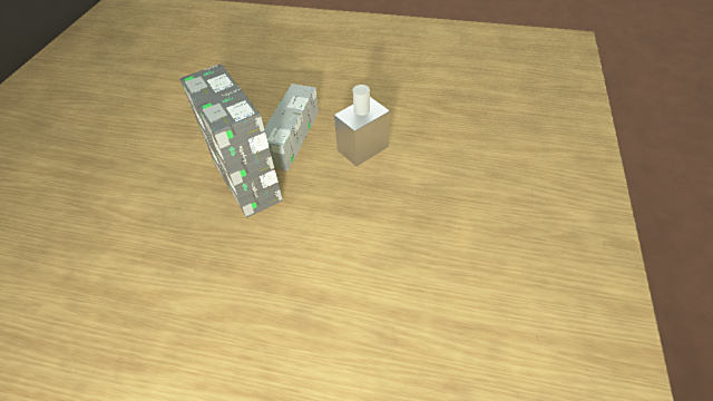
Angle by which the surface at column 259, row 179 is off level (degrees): 90
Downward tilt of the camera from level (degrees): 51
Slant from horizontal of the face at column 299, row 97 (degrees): 0
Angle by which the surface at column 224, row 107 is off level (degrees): 0
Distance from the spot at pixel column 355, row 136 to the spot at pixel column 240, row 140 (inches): 6.2
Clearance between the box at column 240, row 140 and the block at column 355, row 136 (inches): 4.2
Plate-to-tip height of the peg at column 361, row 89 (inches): 1.3
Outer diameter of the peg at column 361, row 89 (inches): 0.9
